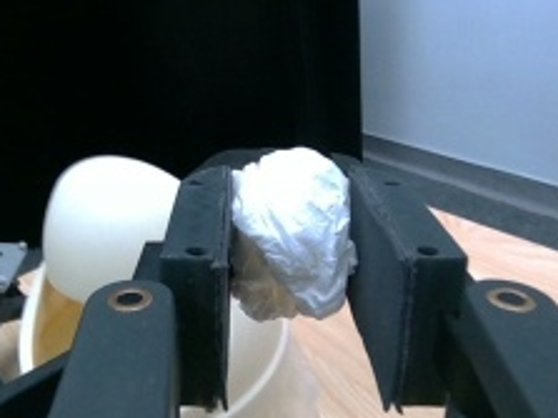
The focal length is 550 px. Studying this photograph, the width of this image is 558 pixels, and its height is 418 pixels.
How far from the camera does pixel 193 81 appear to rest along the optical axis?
53.52 inches

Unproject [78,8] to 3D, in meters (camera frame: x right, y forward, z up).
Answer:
(-0.416, 1.083, 0.416)

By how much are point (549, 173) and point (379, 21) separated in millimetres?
704

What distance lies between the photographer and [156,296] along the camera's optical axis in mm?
69

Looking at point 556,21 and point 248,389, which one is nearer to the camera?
point 248,389

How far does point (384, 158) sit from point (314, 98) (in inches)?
19.46

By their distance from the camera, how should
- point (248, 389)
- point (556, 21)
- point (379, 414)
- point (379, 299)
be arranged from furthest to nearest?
1. point (556, 21)
2. point (379, 414)
3. point (248, 389)
4. point (379, 299)

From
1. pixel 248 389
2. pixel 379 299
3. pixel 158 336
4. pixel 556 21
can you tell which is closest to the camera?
pixel 158 336

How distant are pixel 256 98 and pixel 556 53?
2.635ft

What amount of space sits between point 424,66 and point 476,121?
238 mm

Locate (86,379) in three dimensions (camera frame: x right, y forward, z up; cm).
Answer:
(-2.0, 5.6, -1.7)

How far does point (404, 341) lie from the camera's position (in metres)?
0.078

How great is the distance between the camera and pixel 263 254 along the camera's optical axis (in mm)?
94

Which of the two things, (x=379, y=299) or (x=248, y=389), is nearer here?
(x=379, y=299)

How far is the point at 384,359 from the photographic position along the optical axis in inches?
3.33

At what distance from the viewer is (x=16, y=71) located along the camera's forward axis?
1033 mm

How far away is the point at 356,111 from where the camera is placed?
1696mm

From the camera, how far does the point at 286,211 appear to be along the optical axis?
94 millimetres

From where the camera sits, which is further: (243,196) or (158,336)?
(243,196)

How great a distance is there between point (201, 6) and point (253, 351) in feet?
3.957

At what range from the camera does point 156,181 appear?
0.234 meters

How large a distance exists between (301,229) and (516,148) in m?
1.720

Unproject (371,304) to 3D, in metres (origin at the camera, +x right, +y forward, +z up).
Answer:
(0.015, 0.089, -0.015)
